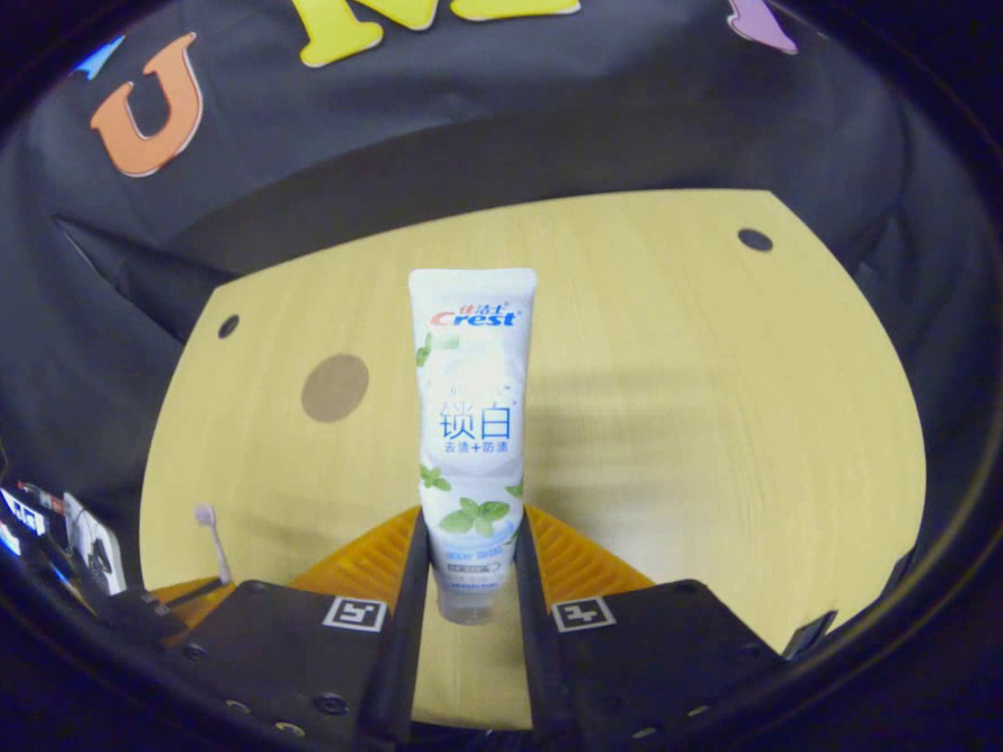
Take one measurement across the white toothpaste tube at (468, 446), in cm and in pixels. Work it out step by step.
True size ≈ 3.5 cm
Edge pixels: (419, 446), (523, 446)
Size in pixels = 523 - 419 = 104 px
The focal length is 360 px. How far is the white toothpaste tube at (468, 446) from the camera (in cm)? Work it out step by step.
Distance = focal length · true size / size in pixels = 360 · 3.5 / 104 = 12.1 cm
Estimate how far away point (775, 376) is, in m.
0.285
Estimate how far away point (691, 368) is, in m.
0.322
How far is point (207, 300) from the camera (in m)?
0.677
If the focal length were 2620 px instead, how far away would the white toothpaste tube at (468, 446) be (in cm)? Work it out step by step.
Distance = focal length · true size / size in pixels = 2620 · 3.5 / 104 = 88.2 cm
